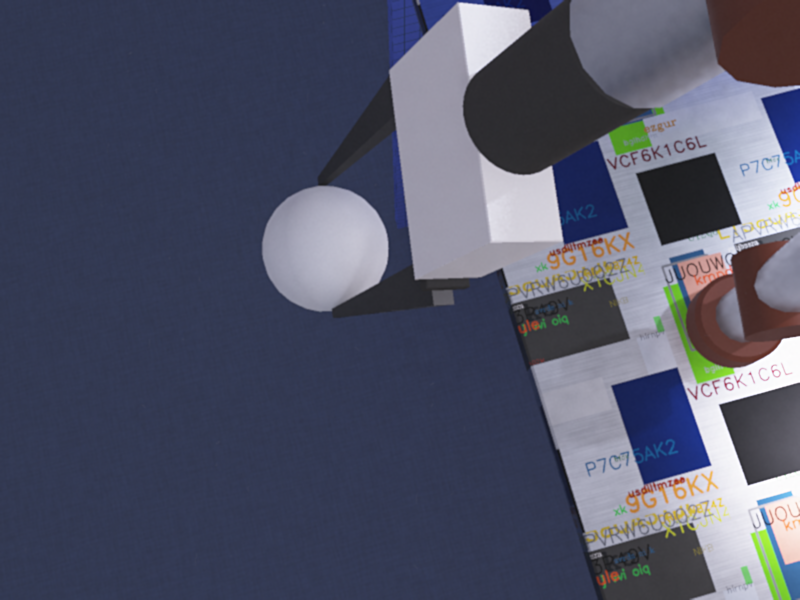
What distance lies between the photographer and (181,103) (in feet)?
5.844

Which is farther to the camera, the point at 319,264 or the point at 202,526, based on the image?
the point at 202,526

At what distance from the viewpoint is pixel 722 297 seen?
790 mm

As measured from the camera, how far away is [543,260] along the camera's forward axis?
0.838 m

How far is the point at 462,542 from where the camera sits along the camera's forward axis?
158.4 cm

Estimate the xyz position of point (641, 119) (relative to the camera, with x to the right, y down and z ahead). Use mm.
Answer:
(219, -163, 870)

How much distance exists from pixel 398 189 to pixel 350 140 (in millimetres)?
1065

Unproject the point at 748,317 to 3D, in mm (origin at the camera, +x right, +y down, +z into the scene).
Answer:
(255, 13, 703)

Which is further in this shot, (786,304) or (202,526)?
(202,526)

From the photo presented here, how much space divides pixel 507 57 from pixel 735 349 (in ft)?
1.781

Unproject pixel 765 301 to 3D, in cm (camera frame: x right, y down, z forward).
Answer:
(26.2, 0.1, 68.9)

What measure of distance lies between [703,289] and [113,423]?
1.139 meters

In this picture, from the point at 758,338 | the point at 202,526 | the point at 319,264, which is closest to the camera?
the point at 319,264

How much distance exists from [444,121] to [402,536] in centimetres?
131.2

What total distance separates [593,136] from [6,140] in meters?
1.676

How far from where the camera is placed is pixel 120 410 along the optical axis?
164.2cm

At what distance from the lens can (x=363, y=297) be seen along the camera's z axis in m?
0.462

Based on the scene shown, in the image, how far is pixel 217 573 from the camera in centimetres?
157.5

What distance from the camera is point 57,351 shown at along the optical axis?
1.668 metres

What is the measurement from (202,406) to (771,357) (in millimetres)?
1061

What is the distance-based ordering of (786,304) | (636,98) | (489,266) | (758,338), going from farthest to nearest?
(758,338) > (786,304) > (489,266) > (636,98)

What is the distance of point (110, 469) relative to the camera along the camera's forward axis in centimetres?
161.7
